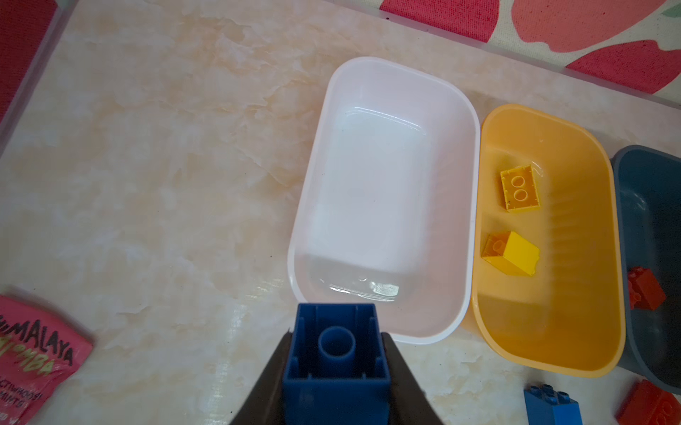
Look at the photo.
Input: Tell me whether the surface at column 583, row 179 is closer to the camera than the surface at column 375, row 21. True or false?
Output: True
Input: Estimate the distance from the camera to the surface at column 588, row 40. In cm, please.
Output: Approx. 37.1 cm
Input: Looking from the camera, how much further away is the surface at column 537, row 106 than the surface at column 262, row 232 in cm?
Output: Approx. 10.1 cm
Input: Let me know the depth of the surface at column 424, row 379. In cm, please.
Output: Approx. 25.2 cm
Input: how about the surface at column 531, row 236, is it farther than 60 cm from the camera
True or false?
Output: False
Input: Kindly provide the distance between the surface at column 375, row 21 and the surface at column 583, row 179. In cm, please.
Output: Approx. 32.8 cm
